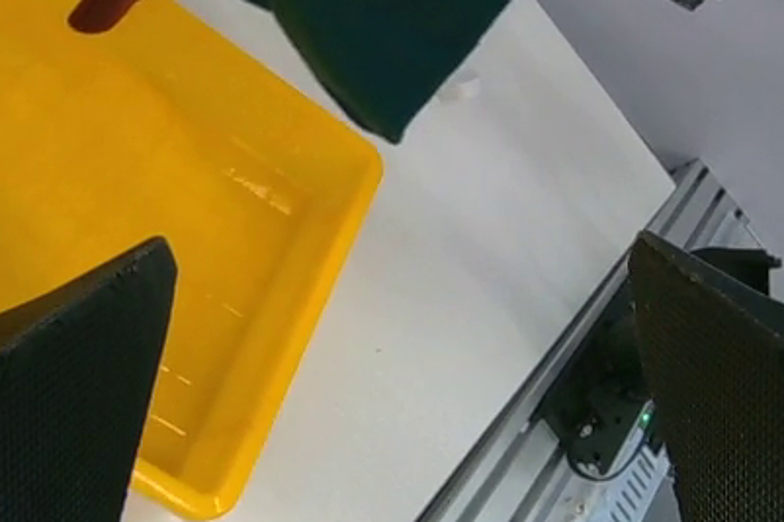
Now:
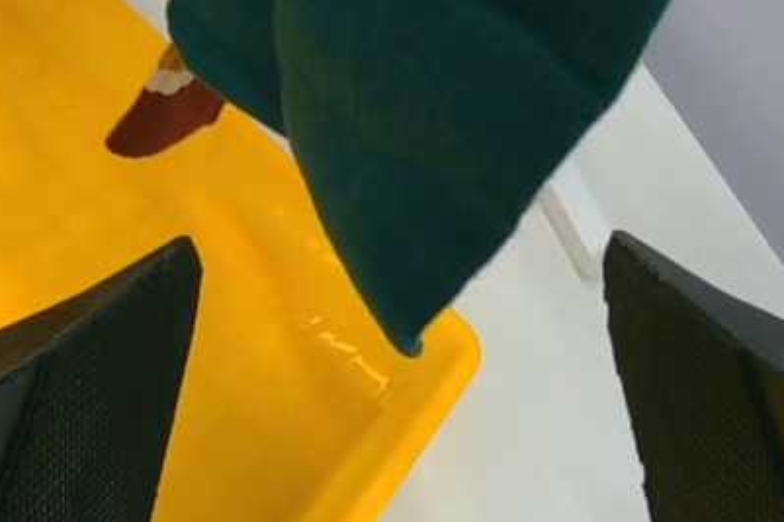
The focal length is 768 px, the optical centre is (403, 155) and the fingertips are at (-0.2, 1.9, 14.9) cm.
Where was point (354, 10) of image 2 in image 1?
out of view
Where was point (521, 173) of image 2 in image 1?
[482, 8]
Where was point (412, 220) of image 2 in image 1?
[396, 50]
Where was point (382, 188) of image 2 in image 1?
[370, 31]
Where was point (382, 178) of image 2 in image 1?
[370, 24]
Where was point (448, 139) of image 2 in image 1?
out of view
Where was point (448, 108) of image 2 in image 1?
out of view
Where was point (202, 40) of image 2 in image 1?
out of view
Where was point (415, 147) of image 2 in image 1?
out of view
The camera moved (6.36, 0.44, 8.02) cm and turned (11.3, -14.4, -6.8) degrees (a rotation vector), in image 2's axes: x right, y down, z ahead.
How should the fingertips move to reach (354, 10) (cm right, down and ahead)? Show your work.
Same point in image 1: out of view, so can't triangulate
Depth ≈ 16.6 cm
Right of the camera = (x - centre x) * depth / focal length = (354 - 403) * 16.6 / 768 = -1.1 cm
Down from the camera = (y - centre y) * depth / focal length = (10 - 155) * 16.6 / 768 = -3.1 cm
From the fingertips = (right, down, depth) - fingertips = (-1.1, -3.1, 16.6) - (-0.2, 1.9, 14.9) = (-0.9, -5.0, 1.7) cm
Between the fingers? no
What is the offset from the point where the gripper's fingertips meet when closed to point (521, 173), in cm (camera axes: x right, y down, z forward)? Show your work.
Same point in image 1: (482, 8)
Lens distortion: small
Corrected for the turn = (482, 8) rotated by (-11.3, 14.4, 6.8) degrees = (693, 180)
Disparity in x = 693 - 521 = 172 px
Pixels from centre = 693 - 403 = 290 px
Depth = (focal length * move right - pixels from centre * move ahead) / disparity = (768 * 6.36 - 290 * 8.02) / 172 = (4884.48 - 2325.8) / 172 = 2558.68 / 172 = 14.9 cm
Right of the camera = (x - centre x) * depth / focal length = (521 - 403) * 14.9 / 768 = 2.3 cm
Down from the camera = (y - centre y) * depth / focal length = (173 - 155) * 14.9 / 768 = 0.3 cm
From the fingertips = (right, down, depth) - fingertips = (2.3, 0.3, 14.9) - (-0.2, 1.9, 14.9) = (2.5, -1.6, 0.0) cm
Between the fingers? maybe
